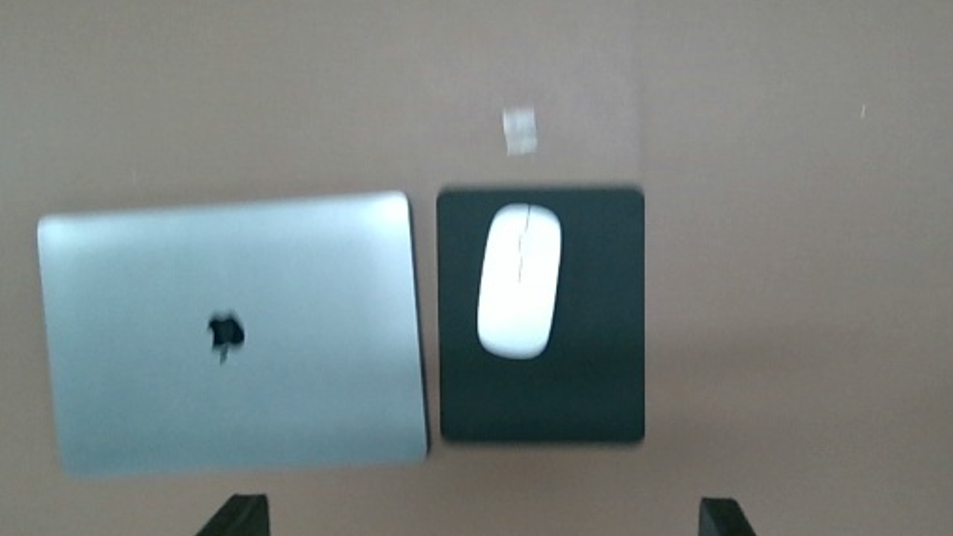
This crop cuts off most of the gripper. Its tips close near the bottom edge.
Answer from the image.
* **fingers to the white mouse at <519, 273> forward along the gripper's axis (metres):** 0.411
